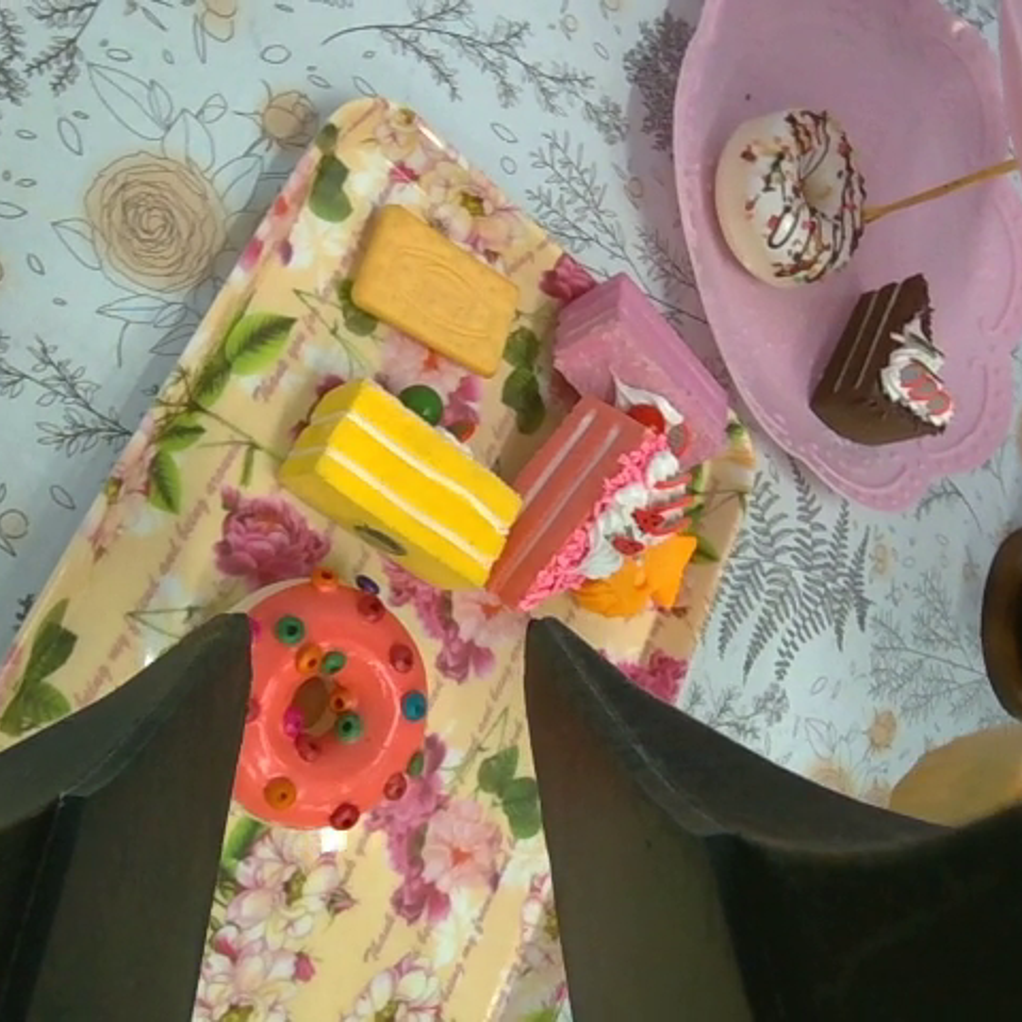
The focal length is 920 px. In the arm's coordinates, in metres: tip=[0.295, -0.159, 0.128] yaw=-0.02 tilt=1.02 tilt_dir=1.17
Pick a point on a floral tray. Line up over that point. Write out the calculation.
Floral tray: pixel (382, 920)
Where the gripper would land: (167, 605)
Error right in the image: about 0.069 m
Error up in the image: about -0.100 m
Image right, in the arm's axes = (cos(yaw), sin(yaw)) = (cos(-0.02), sin(-0.02)) = (1.000, -0.020)
Image up, in the arm's axes = (-sin(yaw), cos(yaw)) = (0.020, 1.000)
Move = error right * image right + error up * image up = 0.069 * (1.000, -0.020) + (-0.100) * (0.020, 1.000) = (0.067, -0.101) m
New position = tip + move = (0.295, -0.159) + (0.067, -0.101) = (0.362, -0.260) m
Length of the move = sqrt(0.067^2 + (-0.101)^2) = 0.121 m
Lined up already (within 0.02 m)? 0.121 >= 0.02, so no
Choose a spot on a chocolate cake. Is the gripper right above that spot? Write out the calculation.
Chocolate cake: pixel (884, 403)
Where the gripper would land: (167, 605)
Error right in the image: about 0.291 m
Error up in the image: about 0.078 m
Image right, in the arm's axes = (cos(yaw), sin(yaw)) = (cos(-0.02), sin(-0.02)) = (1.000, -0.020)
Image up, in the arm's axes = (-sin(yaw), cos(yaw)) = (0.020, 1.000)
Move = error right * image right + error up * image up = 0.291 * (1.000, -0.020) + 0.078 * (0.020, 1.000) = (0.293, 0.072) m
New position = tip + move = (0.295, -0.159) + (0.293, 0.072) = (0.588, -0.087) m
Length of the move = sqrt(0.293^2 + 0.072^2) = 0.302 m
Lined up (within 0.02 m)? 0.302 >= 0.02, so no
